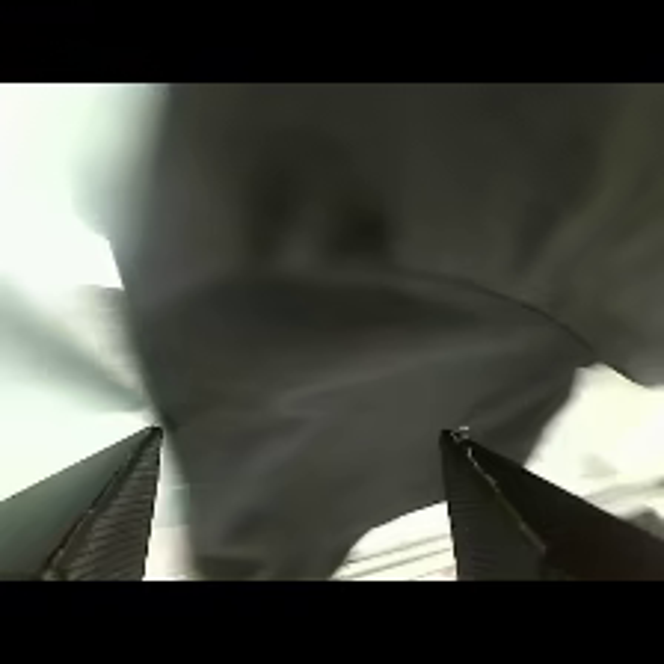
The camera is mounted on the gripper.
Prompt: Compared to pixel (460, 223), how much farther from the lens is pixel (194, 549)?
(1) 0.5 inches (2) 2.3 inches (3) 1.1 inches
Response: (2)

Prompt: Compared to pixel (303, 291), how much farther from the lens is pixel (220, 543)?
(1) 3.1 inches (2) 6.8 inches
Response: (1)

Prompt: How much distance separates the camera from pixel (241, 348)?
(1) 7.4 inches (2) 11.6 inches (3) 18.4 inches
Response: (1)

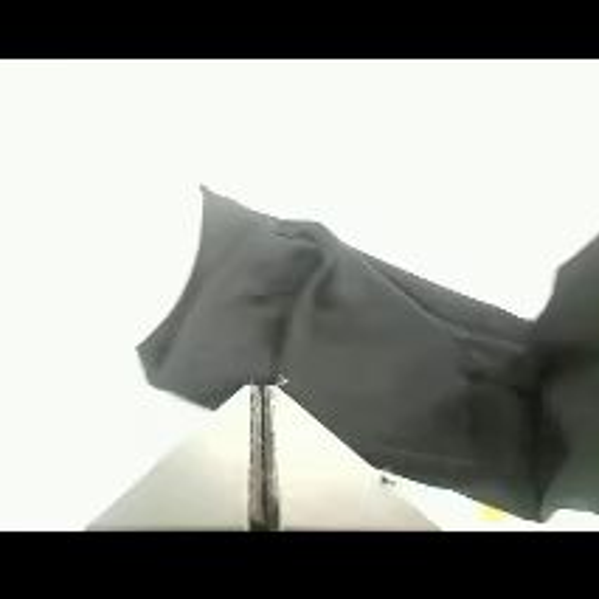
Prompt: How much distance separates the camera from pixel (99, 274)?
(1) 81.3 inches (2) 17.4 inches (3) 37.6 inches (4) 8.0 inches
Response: (2)

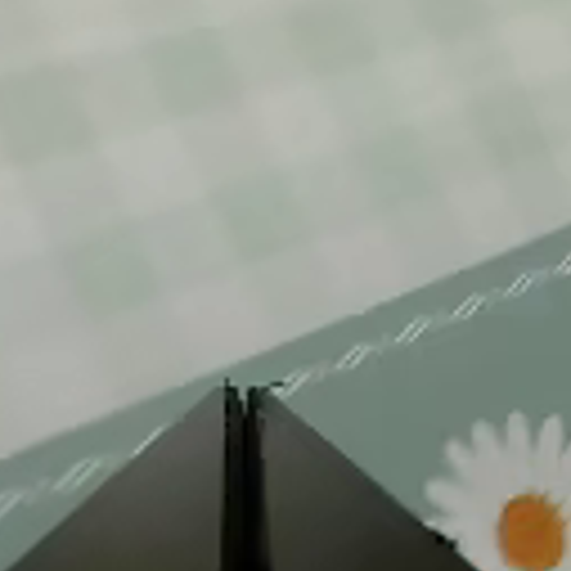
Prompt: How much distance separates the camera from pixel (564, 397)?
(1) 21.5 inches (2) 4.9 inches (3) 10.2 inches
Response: (1)

